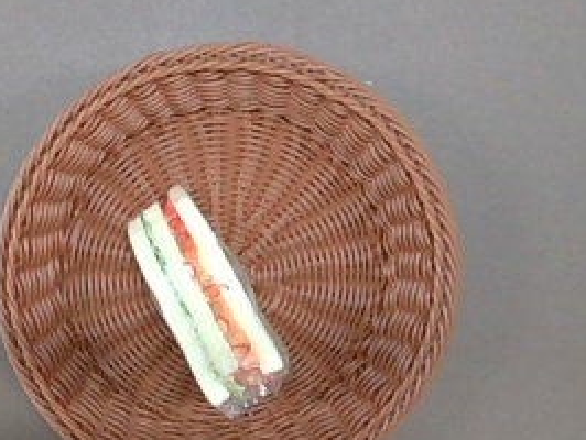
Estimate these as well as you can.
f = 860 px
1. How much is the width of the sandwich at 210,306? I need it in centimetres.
Best guess: 5.1 centimetres.
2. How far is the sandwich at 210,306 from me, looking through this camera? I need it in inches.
Maybe 19.8 inches.
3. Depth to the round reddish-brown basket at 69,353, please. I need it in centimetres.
The round reddish-brown basket at 69,353 sits about 58.2 centimetres away.
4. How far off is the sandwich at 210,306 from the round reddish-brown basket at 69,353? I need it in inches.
Roughly 5.0 inches.
